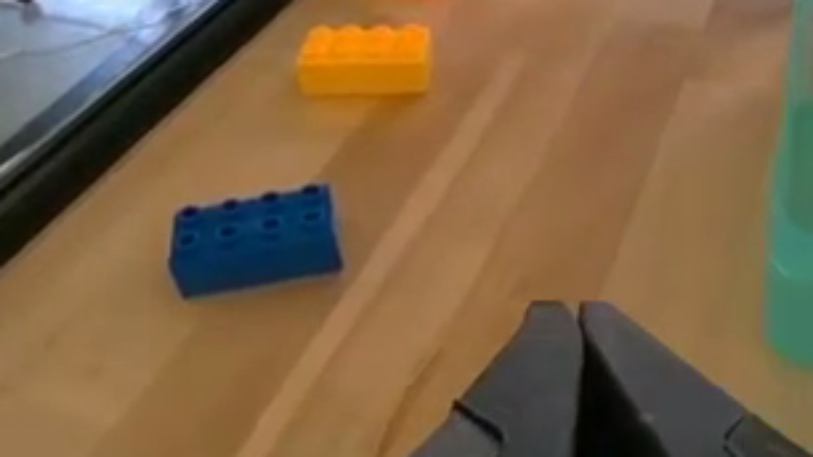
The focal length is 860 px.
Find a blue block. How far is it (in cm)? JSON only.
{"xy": [256, 240], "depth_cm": 33.6}
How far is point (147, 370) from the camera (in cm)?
31.1
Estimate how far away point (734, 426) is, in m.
0.071
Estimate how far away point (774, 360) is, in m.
0.300
